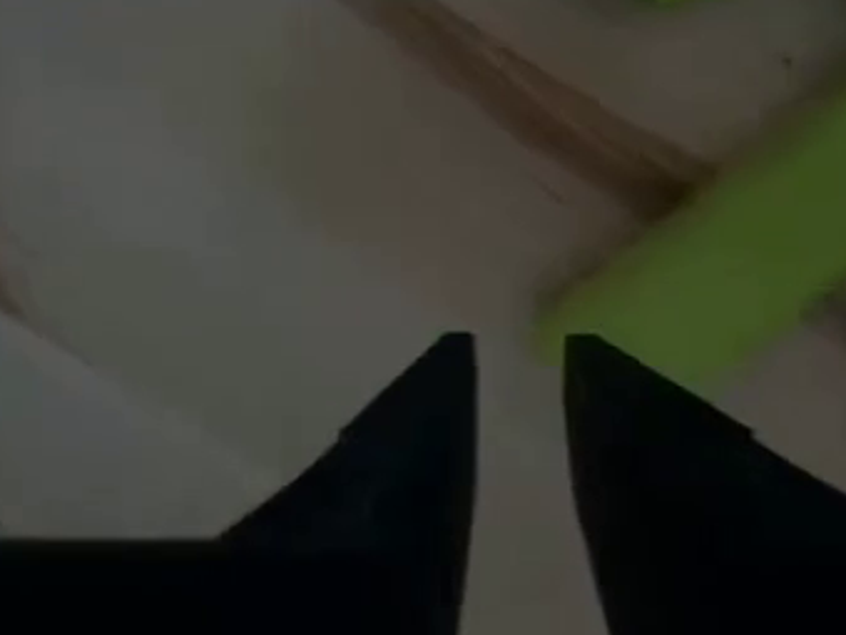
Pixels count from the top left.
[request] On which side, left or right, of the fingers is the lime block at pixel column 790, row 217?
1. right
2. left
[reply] 1. right
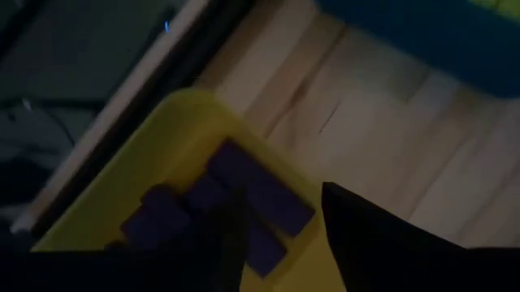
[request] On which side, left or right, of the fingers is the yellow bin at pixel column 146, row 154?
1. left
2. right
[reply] 1. left
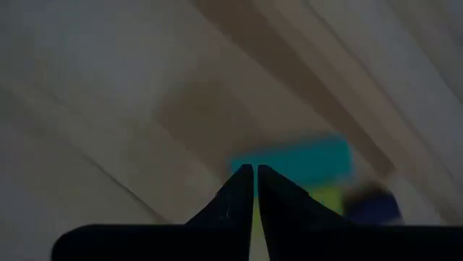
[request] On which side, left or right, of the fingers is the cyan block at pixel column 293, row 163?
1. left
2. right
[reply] 2. right
